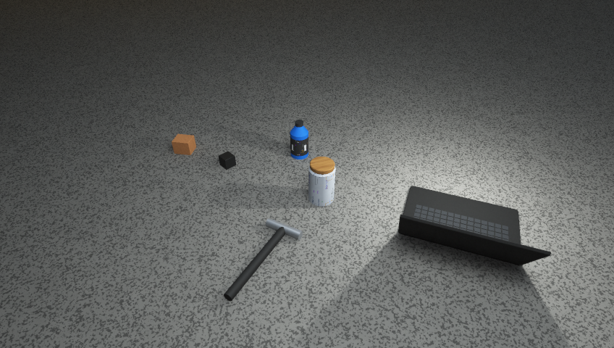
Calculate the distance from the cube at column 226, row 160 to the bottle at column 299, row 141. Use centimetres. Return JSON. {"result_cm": 26.0}
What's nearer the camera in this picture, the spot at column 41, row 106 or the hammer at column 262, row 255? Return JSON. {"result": "hammer at column 262, row 255"}
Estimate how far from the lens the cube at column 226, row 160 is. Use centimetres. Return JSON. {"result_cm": 133.7}
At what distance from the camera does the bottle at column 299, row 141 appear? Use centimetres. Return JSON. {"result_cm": 135.8}
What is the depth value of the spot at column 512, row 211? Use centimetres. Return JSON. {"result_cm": 118.0}
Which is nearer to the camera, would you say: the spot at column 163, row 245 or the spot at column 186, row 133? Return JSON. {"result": "spot at column 163, row 245"}
